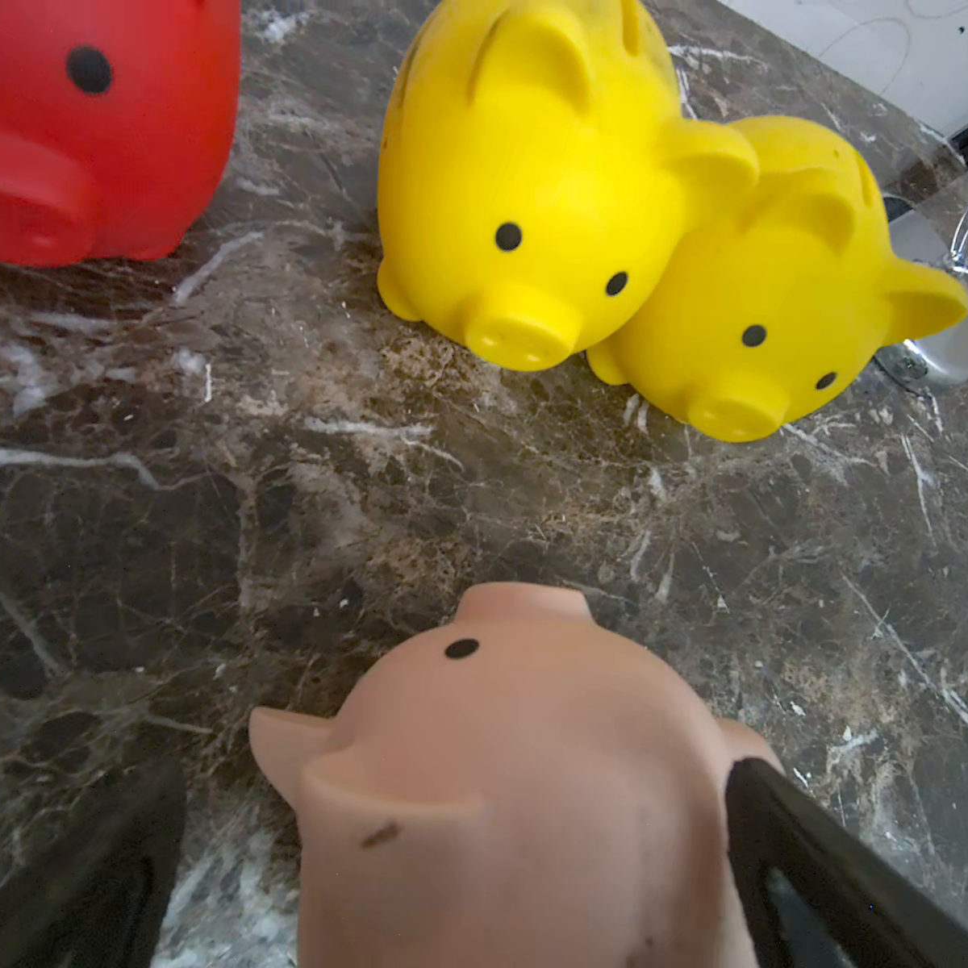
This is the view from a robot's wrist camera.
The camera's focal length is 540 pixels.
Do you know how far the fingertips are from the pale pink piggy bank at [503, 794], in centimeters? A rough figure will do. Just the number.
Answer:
1
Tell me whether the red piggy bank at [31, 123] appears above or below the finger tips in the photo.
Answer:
Above.
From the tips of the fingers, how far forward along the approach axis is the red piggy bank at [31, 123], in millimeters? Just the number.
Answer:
61
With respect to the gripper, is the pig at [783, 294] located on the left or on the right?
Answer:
right
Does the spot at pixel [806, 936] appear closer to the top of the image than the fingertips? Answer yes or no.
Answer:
No.
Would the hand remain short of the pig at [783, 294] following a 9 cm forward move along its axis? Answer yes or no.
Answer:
Yes.
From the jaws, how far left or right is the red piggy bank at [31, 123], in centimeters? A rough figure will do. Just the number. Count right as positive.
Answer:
-8
